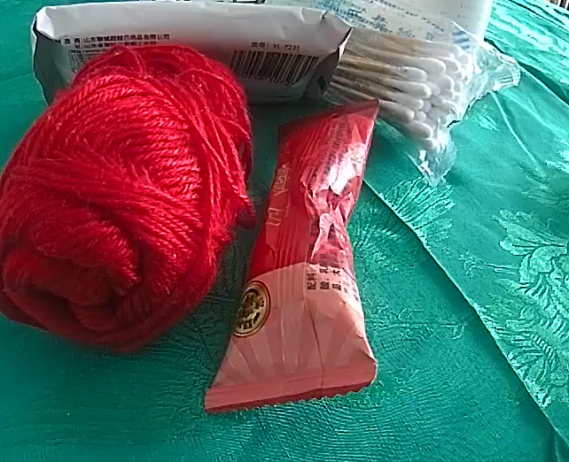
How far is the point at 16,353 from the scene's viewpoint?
0.127 metres

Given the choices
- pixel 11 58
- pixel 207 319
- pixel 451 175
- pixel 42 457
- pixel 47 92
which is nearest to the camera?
pixel 42 457

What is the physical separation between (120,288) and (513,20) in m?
0.564

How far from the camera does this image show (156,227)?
112mm

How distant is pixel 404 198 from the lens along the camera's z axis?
204 millimetres

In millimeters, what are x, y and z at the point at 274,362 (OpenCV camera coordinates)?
(-2, 28, 116)

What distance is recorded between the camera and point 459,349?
149 mm

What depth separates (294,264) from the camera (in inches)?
4.98

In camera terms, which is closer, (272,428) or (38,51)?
(272,428)

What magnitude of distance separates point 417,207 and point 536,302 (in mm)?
55

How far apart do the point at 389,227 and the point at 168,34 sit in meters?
0.100

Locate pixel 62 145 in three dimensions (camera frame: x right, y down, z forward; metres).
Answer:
(-0.047, -0.021, 0.112)

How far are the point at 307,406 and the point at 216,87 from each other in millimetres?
93

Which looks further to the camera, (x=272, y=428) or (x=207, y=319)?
(x=207, y=319)

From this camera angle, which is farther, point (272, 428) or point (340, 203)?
point (340, 203)

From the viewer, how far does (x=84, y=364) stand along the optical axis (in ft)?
0.416

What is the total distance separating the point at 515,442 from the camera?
0.418 feet

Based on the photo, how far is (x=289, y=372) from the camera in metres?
0.114

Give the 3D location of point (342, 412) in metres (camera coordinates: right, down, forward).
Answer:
(0.015, 0.043, 0.127)

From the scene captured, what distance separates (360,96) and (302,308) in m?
0.126

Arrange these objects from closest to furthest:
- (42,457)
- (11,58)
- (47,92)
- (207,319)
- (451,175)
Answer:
(42,457) → (207,319) → (47,92) → (451,175) → (11,58)

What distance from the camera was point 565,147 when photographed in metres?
0.280

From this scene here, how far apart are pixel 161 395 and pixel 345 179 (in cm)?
8.1
